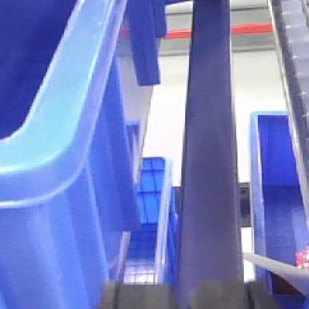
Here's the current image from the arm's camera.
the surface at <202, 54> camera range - 58.1 cm.
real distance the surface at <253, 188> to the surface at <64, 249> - 97.7 cm.
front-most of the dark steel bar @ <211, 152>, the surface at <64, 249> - The surface at <64, 249>.
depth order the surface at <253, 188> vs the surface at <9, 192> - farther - The surface at <253, 188>.
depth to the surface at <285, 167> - 125.7 cm.
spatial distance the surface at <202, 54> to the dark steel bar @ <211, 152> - 16.2 cm.
